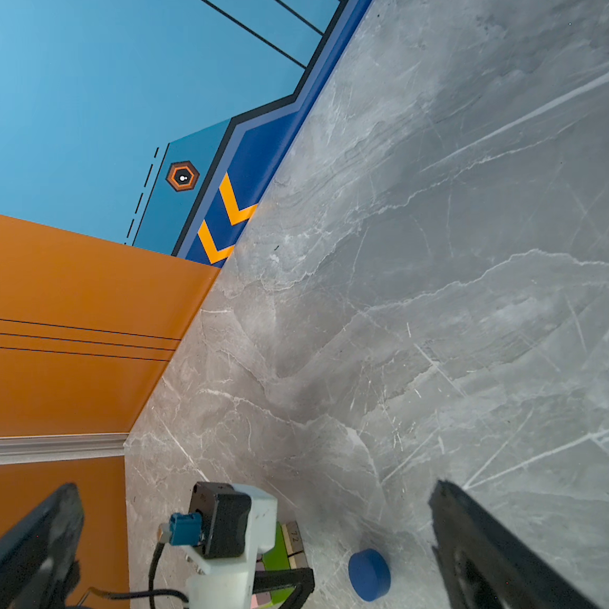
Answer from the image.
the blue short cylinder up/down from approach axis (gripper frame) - down 21.3 cm
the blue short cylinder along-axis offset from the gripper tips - 9.7 cm
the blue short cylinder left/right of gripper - right
